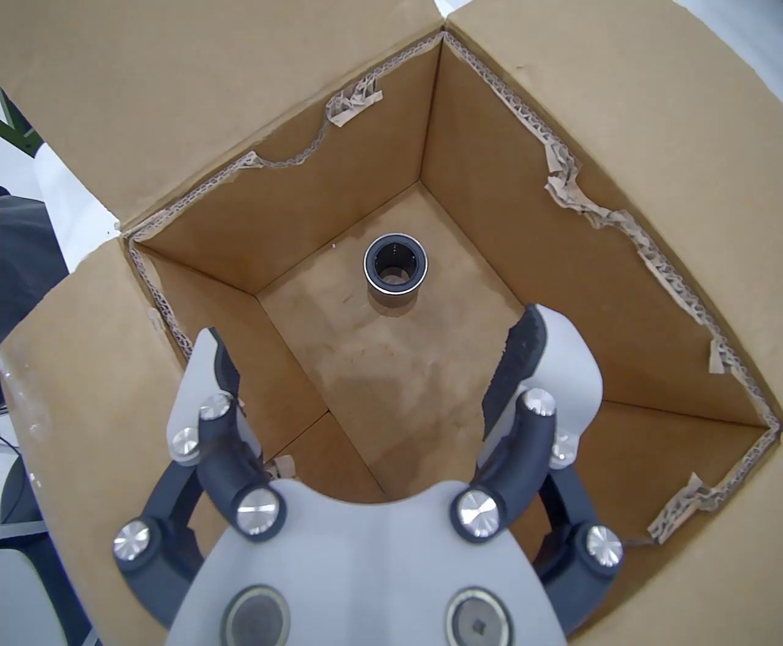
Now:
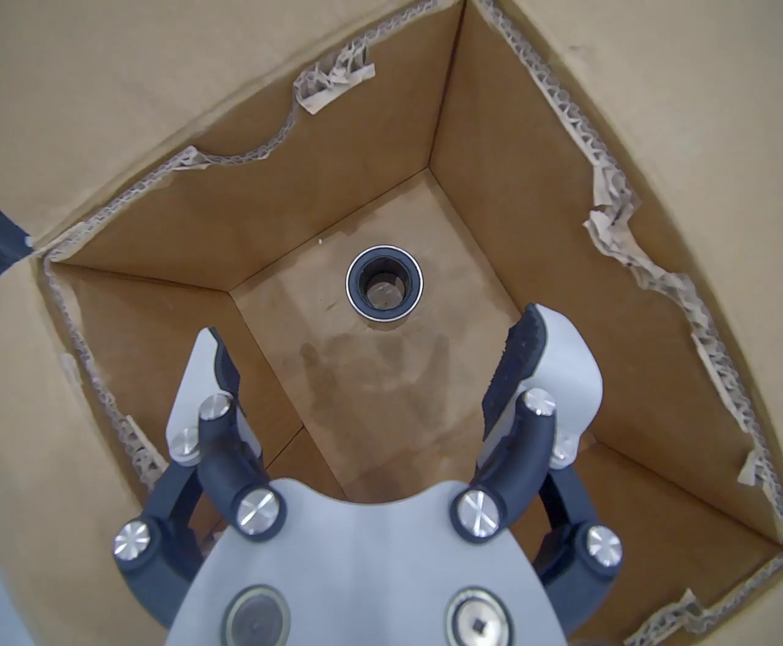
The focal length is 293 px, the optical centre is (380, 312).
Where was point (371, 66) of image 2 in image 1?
[379, 92]
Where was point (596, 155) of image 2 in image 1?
[545, 136]
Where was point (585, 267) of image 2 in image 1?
[554, 227]
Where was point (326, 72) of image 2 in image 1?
[348, 97]
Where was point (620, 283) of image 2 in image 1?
[579, 229]
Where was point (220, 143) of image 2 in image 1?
[270, 151]
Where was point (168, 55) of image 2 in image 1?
[239, 85]
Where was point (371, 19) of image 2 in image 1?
[378, 60]
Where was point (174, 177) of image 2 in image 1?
[238, 174]
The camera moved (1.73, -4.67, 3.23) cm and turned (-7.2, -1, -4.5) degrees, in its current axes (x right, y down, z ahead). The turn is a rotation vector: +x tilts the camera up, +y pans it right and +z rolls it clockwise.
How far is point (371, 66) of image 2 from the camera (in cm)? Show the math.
In image 1: (379, 92)
Lens distortion: too large to triangulate
Estimated depth ≈ 12.0 cm
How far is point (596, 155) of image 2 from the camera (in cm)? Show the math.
In image 1: (545, 136)
Lens distortion: too large to triangulate
Estimated depth ≈ 10.9 cm
